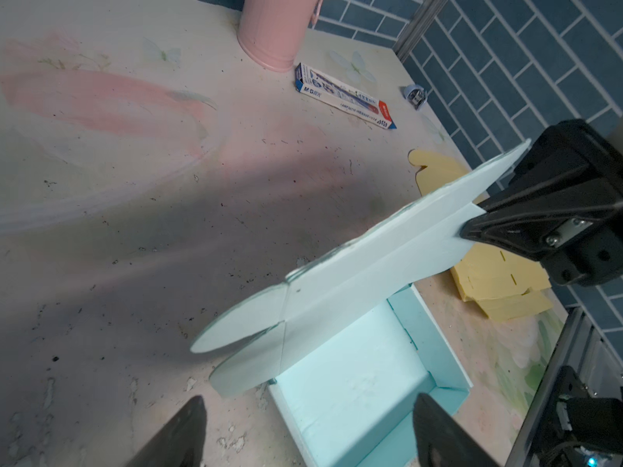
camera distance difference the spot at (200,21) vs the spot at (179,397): 210 millimeters
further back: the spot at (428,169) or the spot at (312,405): The spot at (428,169)
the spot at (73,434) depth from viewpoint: 153 millimeters
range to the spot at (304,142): 385 millimeters
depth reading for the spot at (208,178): 284 millimeters
